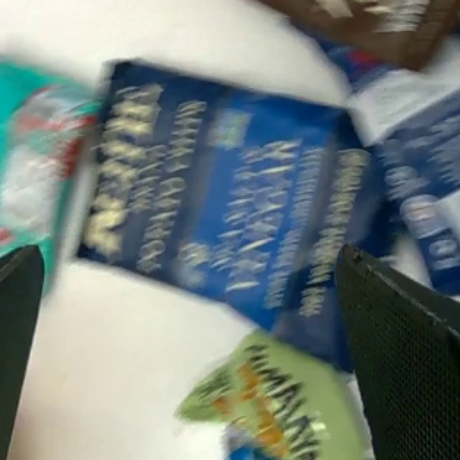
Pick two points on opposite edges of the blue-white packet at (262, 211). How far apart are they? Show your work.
True size ~ 19.1 cm
Opposite edges: (95, 154), (385, 253)
Size in pixels = sqrt((385 - 95)**2 + (253 - 154)**2) = 306 px
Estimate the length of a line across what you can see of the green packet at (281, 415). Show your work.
True size ~ 5.9 cm
Opposite edges: (263, 453), (311, 356)
Size in pixels = sqrt((311 - 263)**2 + (453 - 356)**2) = 108 px
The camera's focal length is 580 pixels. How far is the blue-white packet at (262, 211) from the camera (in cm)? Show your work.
Depth = focal length * true size / size in pixels = 580 * 19.1 / 306 = 36.2 cm
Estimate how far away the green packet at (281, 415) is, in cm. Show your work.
Depth = focal length * true size / size in pixels = 580 * 5.9 / 108 = 31.7 cm
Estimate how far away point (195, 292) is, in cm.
33.9
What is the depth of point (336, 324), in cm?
30.9
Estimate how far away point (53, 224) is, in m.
0.420
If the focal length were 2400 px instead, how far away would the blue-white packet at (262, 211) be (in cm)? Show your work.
Depth = focal length * true size / size in pixels = 2400 * 19.1 / 306 = 149.8 cm
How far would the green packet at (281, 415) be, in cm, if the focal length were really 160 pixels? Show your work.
Depth = focal length * true size / size in pixels = 160 * 5.9 / 108 = 8.7 cm
